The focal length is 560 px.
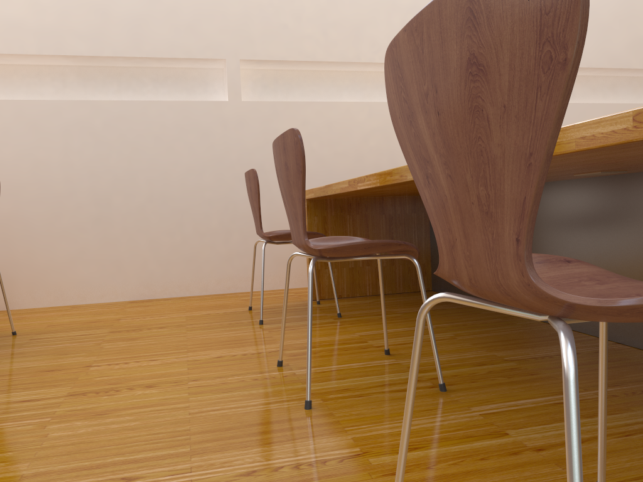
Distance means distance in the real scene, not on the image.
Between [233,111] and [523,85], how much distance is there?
10.5 ft

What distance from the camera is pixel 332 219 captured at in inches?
121

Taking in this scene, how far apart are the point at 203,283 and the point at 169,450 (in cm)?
239

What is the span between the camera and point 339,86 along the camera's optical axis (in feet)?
12.7

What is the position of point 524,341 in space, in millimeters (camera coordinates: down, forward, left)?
(349, 1930, -704)

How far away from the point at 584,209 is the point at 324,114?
2.03 meters

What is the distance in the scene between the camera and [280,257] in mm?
3602

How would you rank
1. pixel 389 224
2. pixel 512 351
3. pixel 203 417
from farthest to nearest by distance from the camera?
1. pixel 389 224
2. pixel 512 351
3. pixel 203 417

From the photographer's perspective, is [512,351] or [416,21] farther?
[512,351]

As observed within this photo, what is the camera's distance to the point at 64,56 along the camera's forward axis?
3.28 metres

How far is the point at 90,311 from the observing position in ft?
9.95

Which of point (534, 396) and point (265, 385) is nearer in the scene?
point (534, 396)

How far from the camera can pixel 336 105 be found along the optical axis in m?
3.66

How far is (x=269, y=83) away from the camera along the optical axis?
12.3 ft

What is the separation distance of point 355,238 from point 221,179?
191cm

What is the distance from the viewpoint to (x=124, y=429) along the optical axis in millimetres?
1274

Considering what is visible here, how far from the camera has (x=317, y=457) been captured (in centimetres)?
108

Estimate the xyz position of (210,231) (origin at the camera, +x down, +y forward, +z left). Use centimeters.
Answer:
(-6, 349, 69)

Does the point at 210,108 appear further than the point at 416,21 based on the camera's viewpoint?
Yes

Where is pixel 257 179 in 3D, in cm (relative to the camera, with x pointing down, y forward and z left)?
(-27, 244, 28)

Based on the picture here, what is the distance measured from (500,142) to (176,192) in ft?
10.2

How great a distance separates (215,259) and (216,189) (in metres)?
0.44

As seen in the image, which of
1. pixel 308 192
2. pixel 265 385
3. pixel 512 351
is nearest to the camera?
pixel 265 385
